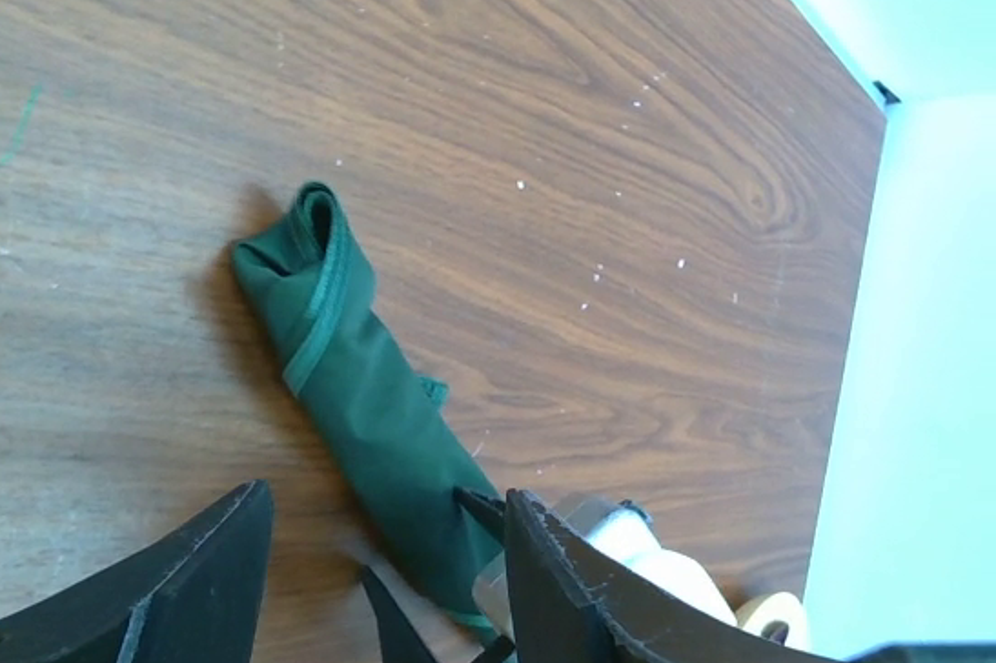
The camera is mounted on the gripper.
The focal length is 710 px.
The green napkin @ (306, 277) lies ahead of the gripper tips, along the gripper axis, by 0.118 m.
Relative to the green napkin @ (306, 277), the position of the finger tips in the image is lower.
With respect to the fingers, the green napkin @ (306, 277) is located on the left.
